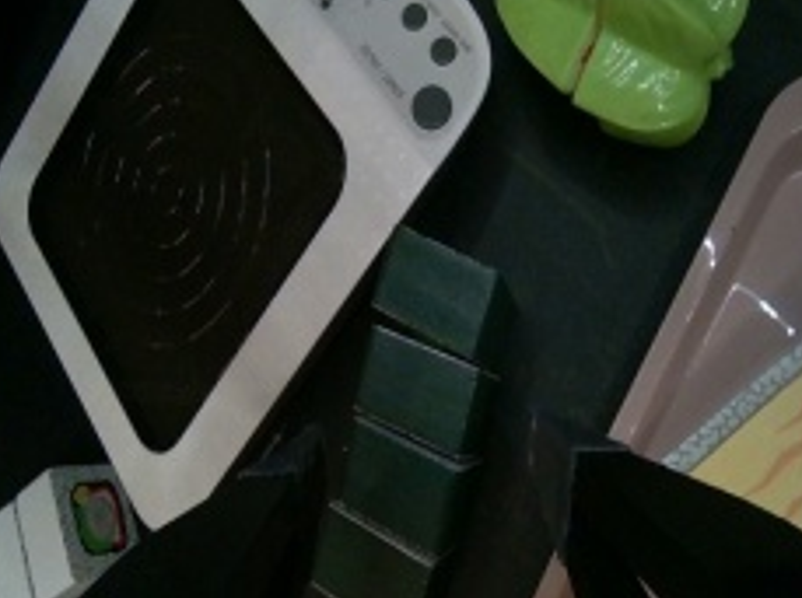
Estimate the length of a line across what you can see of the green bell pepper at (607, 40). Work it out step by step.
Real size ≈ 6.2 cm
Opposite edges: (513, 40), (733, 40)
Size in pixels = 733 - 513 = 220 px
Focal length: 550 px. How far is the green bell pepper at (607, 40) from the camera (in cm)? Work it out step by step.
Depth = focal length * real size / size in pixels = 550 * 6.2 / 220 = 15.5 cm
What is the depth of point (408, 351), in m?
0.173
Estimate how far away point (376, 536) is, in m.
0.172
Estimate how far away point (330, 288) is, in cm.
18.8
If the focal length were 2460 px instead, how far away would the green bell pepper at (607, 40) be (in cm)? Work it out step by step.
Depth = focal length * real size / size in pixels = 2460 * 6.2 / 220 = 69.3 cm
